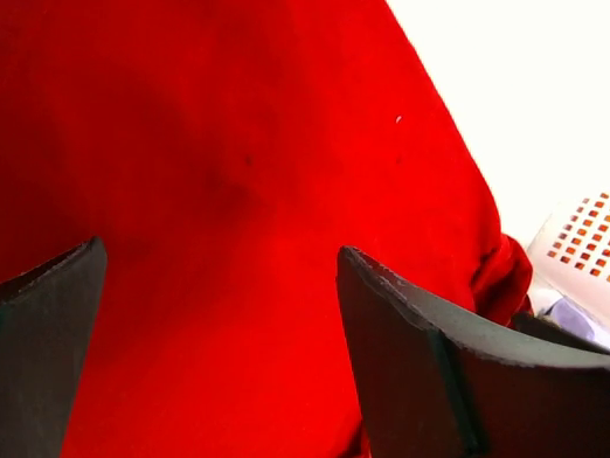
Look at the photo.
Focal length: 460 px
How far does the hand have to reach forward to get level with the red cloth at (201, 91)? Roughly 4.6 centimetres ahead of the tips.
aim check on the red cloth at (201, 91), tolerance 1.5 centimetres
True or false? False.
